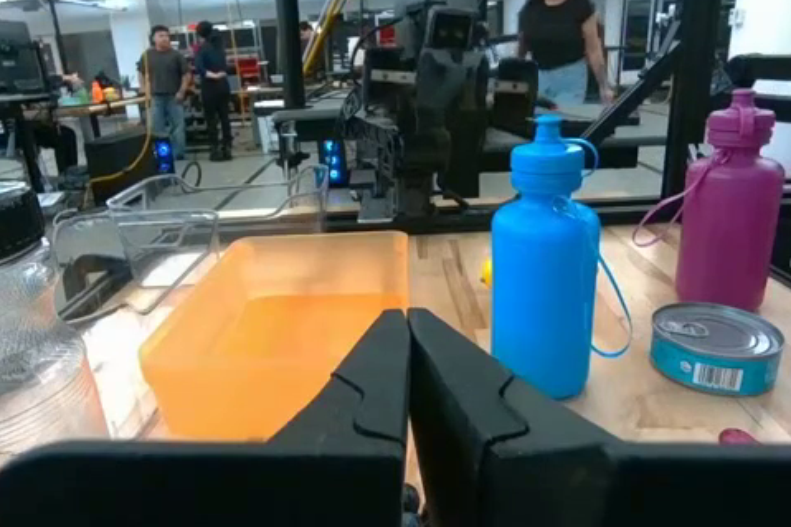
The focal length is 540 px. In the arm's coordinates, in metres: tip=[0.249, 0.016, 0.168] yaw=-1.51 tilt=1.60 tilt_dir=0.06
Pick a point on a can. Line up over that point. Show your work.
Can: pixel (714, 342)
Where the gripper would land: below the image
Gap right in the image ~ 0.237 m
Gap up in the image ~ 0.245 m
Image right, in the arm's axes = (cos(yaw), sin(yaw)) = (cos(-1.51), sin(-1.51)) = (0.061, -0.998)
Image up, in the arm's axes = (-sin(yaw), cos(yaw)) = (0.998, 0.061)
Move = gap right * image right + gap up * image up = 0.237 * (0.061, -0.998) + 0.245 * (0.998, 0.061) = (0.259, -0.222) m
Target = tip + move = (0.249, 0.016) + (0.259, -0.222) = (0.508, -0.206) m
Length of the move = sqrt(0.259**2 + (-0.222)**2) = 0.341 m
Lined up before moving (within 0.02 m)? 0.341 >= 0.02, so no
